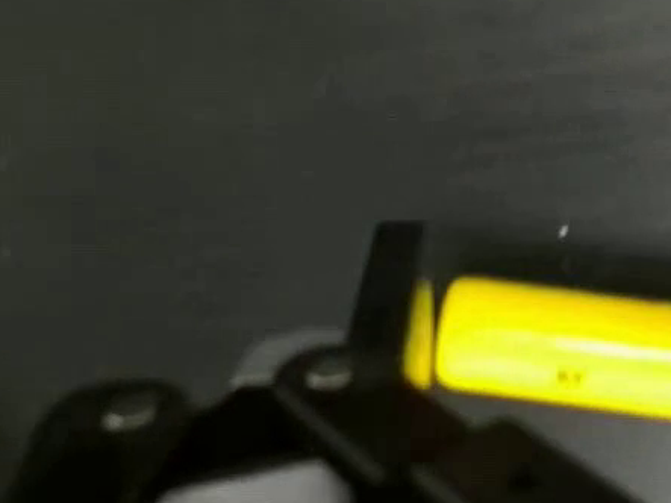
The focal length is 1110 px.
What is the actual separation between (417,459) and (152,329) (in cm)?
13.7

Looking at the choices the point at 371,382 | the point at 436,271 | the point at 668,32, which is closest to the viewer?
the point at 371,382

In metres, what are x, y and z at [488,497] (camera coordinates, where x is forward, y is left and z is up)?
(0.091, -0.012, -0.020)

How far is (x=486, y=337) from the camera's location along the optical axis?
0.646 ft

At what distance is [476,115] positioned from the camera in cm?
20.3

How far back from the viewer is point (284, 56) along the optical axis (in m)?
0.21

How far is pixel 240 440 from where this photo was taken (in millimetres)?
118

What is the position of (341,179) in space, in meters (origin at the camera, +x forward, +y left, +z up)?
(0.212, -0.001, 0.014)

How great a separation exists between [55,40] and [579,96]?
9.7 centimetres

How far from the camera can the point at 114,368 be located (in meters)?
0.23

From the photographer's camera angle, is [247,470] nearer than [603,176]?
Yes

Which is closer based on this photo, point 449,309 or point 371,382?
point 371,382

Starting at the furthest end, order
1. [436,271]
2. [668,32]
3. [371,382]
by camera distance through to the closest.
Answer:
[436,271]
[668,32]
[371,382]

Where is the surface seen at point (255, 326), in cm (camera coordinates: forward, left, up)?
(22.4, 1.5, -1.4)

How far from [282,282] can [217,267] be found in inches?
0.50

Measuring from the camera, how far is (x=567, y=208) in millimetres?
206

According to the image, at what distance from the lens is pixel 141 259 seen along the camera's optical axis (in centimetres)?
22.4

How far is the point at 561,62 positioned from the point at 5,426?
0.13 m

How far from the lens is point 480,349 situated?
0.20 meters

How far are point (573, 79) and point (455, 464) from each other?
0.12m

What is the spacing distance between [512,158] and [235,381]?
70 mm

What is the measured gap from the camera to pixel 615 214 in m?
0.20

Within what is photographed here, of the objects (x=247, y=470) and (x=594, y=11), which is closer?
(x=247, y=470)
